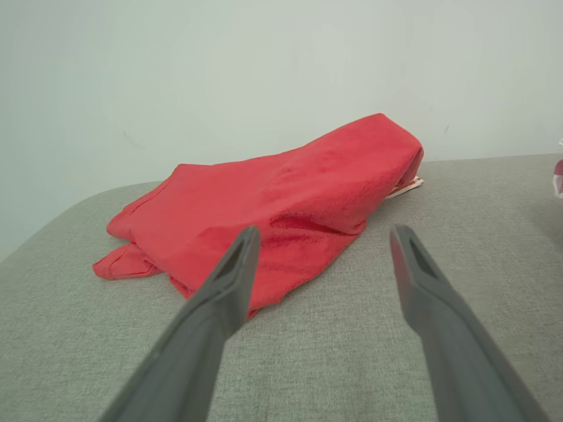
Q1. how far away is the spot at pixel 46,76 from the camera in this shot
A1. 60.4 centimeters

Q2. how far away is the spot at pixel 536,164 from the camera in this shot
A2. 38.6 centimeters

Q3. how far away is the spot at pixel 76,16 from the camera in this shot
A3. 55.5 centimeters

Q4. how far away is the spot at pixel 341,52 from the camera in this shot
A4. 53.5 centimeters

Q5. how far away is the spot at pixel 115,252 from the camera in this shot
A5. 30.4 centimeters

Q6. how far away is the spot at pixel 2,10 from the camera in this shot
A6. 56.2 centimeters

